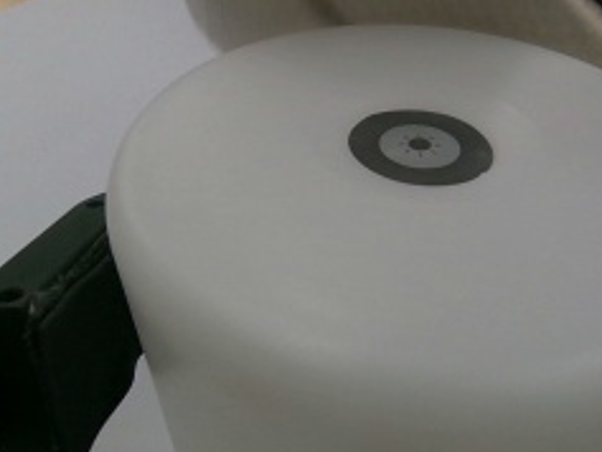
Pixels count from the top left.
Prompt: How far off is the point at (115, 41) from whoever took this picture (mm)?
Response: 390

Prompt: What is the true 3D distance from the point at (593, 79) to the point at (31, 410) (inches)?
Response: 3.5

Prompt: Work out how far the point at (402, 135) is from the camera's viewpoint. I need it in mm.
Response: 70

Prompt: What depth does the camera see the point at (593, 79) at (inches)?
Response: 3.1

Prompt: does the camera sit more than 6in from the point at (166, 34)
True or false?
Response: True

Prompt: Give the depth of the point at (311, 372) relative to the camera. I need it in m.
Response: 0.048

